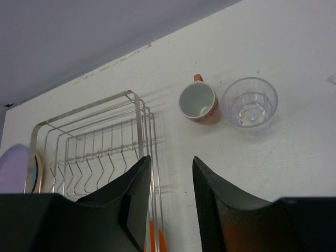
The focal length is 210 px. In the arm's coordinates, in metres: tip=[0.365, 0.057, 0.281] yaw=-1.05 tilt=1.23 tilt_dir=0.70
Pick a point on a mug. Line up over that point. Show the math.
Mug: pixel (198, 103)
Going straight down, the gripper lands at: (235, 179)
Gap right in the image ≈ -0.052 m
Gap up in the image ≈ 0.147 m
Image right, in the arm's axes = (cos(yaw), sin(yaw)) = (cos(-1.05), sin(-1.05)) = (0.498, -0.867)
Image up, in the arm's axes = (-sin(yaw), cos(yaw)) = (0.867, 0.498)
Move = gap right × image right + gap up × image up = -0.052 × (0.498, -0.867) + 0.147 × (0.867, 0.498) = (0.102, 0.118) m
New position = tip + move = (0.365, 0.057) + (0.102, 0.118) = (0.467, 0.175) m
Distance to move = √(0.102² + 0.118²) = 0.156 m
Already lined up (within 0.02 m)? 0.156 ≥ 0.02, so no
